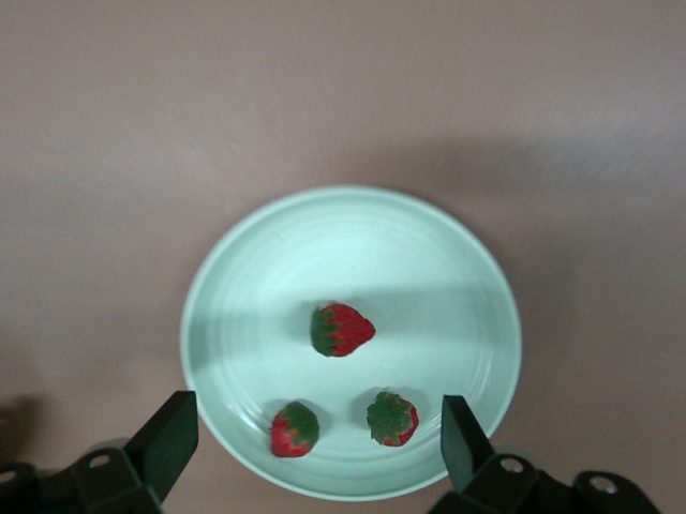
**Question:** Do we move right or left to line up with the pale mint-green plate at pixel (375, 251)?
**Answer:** right

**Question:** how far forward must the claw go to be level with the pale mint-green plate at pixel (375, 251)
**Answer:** approx. 0.089 m

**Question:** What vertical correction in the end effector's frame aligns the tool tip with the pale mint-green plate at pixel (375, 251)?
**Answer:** up by 0.061 m

